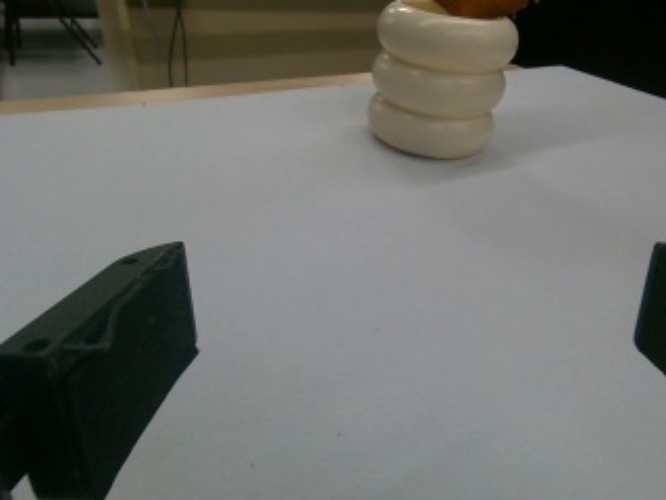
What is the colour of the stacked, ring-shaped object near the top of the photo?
The stacked, ring-shaped object is cream white.
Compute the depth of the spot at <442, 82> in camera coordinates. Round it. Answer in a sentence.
Its depth is about 31cm.
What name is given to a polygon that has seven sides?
A heptagon
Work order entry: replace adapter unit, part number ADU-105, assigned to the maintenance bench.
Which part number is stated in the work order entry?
ADU-105
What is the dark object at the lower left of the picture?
A gripper finger
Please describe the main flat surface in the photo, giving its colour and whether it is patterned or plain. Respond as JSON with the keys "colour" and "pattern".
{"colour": "light grey", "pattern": "plain"}
